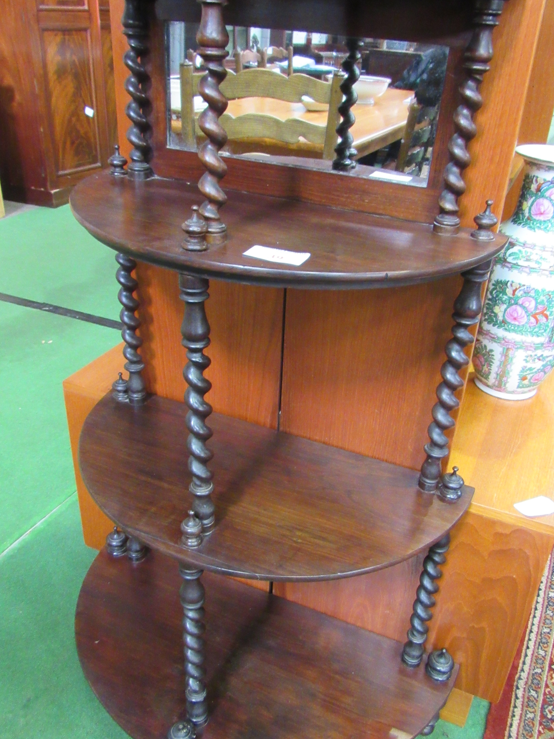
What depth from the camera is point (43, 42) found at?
3470 mm

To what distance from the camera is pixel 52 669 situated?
4.10 feet

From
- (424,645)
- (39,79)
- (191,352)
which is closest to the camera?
(191,352)

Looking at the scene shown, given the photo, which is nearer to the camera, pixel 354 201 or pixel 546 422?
pixel 354 201

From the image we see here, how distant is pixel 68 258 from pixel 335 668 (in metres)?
2.54

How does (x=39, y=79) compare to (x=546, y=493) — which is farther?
(x=39, y=79)

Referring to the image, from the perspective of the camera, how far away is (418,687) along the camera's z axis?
1.10 metres

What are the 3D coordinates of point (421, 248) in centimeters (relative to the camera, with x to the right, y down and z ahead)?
(17, -14, 76)

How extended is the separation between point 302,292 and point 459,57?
0.38m

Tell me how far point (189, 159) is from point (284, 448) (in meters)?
0.48

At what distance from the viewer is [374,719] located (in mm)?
1045

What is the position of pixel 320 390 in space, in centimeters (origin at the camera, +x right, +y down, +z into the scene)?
(7, 4, 106)

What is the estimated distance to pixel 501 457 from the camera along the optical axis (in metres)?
1.15

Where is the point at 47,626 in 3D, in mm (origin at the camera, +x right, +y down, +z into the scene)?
(-479, 538, 1334)

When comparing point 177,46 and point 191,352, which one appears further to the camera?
point 177,46

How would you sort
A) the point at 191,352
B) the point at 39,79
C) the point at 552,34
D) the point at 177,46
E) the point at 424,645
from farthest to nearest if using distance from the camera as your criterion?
1. the point at 39,79
2. the point at 552,34
3. the point at 424,645
4. the point at 177,46
5. the point at 191,352

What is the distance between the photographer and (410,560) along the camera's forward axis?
111 cm

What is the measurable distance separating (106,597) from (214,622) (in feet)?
0.76

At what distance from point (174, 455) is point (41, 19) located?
3.24 m

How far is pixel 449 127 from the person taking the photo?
0.82m

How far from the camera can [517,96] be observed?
79 cm

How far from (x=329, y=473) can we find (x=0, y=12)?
3479mm

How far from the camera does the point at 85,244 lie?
335 centimetres
